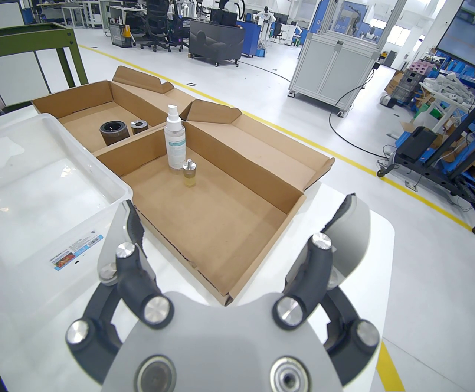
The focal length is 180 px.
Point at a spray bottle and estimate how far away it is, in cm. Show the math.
Pixel: (175, 143)
Endpoints: (165, 138), (185, 136)
Span in pixels = √((185 − 165)² + (138 − 136)²) = 20 px
Actual span ≈ 3.8 cm
Depth = focal length × actual span / span in pixels = 180 × 3.8 / 20 = 34.2 cm
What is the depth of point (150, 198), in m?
0.34
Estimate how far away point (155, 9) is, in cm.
303.0
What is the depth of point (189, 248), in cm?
29.1
